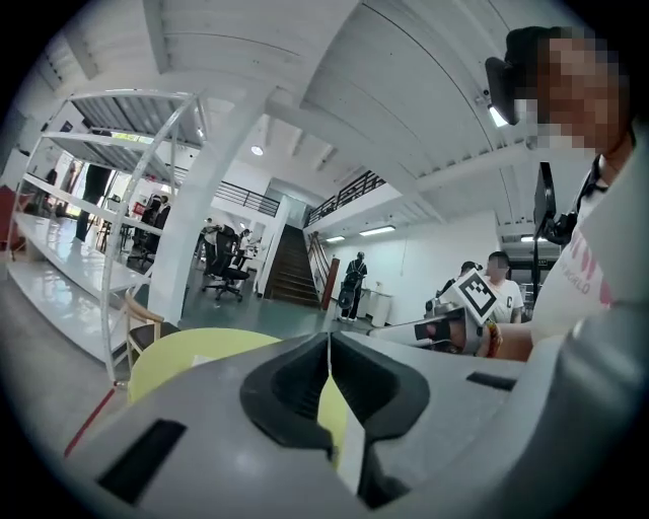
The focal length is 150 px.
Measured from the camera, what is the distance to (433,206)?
233.0 centimetres

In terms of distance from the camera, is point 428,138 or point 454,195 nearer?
point 428,138

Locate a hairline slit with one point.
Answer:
[329,355]

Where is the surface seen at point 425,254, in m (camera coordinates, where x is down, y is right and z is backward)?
(-0.019, 2.081, -2.935)

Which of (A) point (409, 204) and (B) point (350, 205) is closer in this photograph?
(A) point (409, 204)

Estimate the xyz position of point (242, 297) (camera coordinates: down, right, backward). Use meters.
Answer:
(0.753, -1.521, -2.510)

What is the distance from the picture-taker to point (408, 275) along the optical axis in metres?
3.16

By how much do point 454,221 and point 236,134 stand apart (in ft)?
12.05

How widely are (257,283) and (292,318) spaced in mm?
1448

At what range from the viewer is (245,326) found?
151.3 centimetres

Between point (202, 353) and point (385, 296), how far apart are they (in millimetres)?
3244

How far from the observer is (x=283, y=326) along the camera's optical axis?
1881 mm

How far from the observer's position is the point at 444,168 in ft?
5.49

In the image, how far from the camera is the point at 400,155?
1819 millimetres

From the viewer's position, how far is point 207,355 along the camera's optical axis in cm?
35.2

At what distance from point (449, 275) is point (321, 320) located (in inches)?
98.37

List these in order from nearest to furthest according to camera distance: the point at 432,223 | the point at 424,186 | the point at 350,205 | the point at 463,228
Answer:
the point at 424,186, the point at 463,228, the point at 432,223, the point at 350,205

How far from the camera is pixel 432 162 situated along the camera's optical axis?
1717mm
